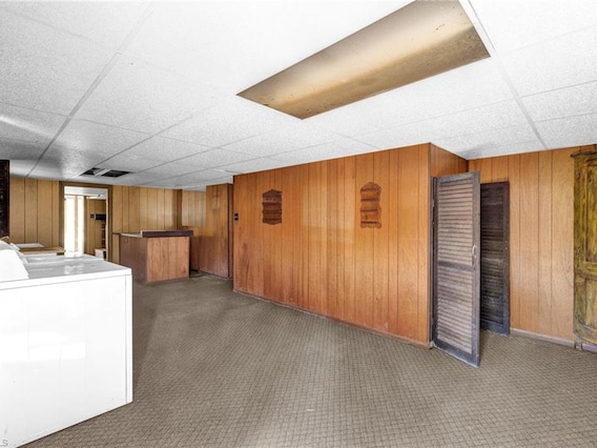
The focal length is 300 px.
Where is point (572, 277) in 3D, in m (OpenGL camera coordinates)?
(2.97, -0.57, -3.22)

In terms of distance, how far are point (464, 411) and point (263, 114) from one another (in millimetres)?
2591

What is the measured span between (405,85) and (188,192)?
23.8ft

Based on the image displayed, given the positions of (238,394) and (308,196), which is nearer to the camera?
(238,394)

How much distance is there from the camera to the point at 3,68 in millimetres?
1572

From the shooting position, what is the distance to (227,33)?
1281 mm

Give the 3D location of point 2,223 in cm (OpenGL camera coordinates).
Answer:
(-352, 1, -353)

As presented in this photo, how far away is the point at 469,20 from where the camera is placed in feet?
3.97

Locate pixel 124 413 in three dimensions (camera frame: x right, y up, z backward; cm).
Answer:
(-119, -129, -202)

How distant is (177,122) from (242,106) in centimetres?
69

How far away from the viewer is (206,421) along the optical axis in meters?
1.96

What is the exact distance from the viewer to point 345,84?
178cm

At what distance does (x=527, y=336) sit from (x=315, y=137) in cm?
336

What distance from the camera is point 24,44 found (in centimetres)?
136

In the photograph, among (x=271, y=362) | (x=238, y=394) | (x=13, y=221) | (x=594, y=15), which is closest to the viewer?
(x=594, y=15)

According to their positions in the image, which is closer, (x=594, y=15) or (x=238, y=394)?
(x=594, y=15)

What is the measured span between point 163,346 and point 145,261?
3525 mm

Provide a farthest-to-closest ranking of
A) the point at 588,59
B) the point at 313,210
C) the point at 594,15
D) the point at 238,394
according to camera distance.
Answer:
the point at 313,210
the point at 238,394
the point at 588,59
the point at 594,15

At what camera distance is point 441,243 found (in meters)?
3.11

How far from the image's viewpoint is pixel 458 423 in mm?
1961

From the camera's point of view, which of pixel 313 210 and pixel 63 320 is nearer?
pixel 63 320

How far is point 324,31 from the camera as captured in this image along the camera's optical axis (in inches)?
50.2

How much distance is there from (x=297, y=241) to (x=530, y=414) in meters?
3.06
